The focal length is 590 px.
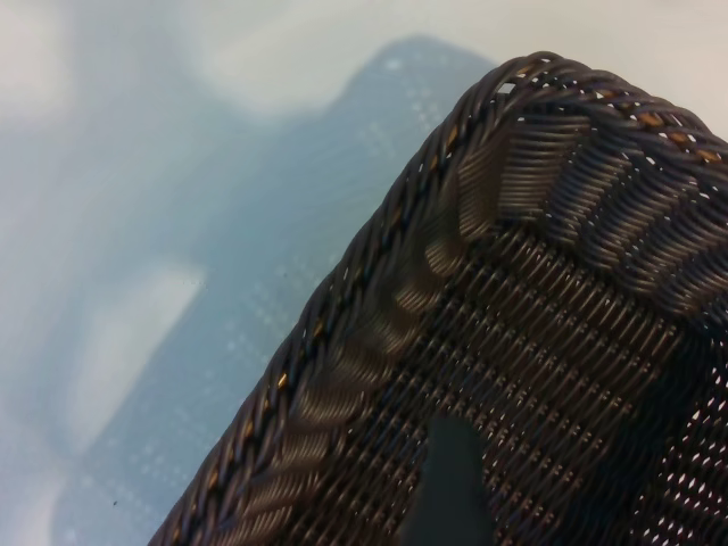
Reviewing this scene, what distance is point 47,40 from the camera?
280 millimetres

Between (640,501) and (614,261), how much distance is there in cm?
10.7

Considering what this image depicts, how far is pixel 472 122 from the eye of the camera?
204 mm

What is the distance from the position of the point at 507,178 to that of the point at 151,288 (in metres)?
0.17

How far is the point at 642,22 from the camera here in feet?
0.95

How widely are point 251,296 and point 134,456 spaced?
0.09 metres

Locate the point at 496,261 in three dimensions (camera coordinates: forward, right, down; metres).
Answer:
(0.263, 0.056, 0.001)

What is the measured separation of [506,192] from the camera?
9.86 inches

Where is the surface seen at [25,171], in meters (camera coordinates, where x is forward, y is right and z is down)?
(0.276, -0.161, -0.040)

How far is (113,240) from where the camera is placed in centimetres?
27.6

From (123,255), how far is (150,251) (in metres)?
0.01

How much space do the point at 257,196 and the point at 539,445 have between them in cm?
17.2

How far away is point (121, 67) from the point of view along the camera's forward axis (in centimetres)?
28.1

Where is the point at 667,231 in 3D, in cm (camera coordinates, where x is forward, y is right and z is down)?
(23.8, 11.9, -1.1)

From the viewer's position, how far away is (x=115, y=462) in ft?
0.88

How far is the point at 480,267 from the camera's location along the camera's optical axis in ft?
0.86

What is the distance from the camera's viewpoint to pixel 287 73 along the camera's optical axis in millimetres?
282

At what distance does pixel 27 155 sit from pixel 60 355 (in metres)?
0.10
